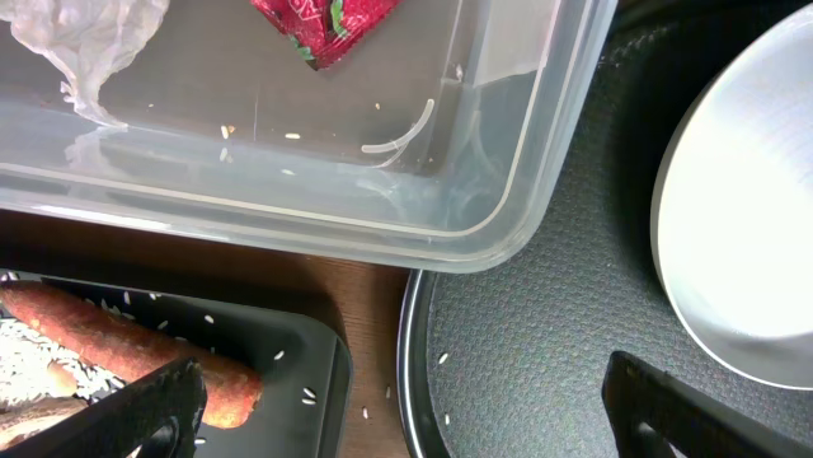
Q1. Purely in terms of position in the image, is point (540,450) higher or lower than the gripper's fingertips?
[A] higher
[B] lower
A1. [B] lower

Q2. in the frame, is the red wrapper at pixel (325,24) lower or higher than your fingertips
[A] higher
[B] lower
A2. [A] higher

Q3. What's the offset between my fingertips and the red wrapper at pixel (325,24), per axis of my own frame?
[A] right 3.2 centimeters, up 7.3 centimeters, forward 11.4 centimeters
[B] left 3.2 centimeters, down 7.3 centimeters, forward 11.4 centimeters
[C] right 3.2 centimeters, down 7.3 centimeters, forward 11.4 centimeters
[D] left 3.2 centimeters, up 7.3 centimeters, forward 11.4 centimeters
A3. [D] left 3.2 centimeters, up 7.3 centimeters, forward 11.4 centimeters

